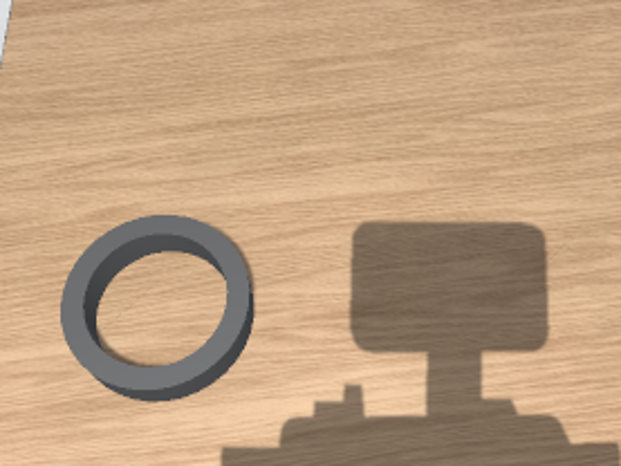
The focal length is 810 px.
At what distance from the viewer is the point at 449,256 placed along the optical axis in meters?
0.467

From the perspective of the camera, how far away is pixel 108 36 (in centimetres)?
54.8

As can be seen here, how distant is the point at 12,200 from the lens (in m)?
0.497

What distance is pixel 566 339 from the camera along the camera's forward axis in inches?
17.37

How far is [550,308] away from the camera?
0.450m

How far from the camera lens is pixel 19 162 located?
1.667 ft
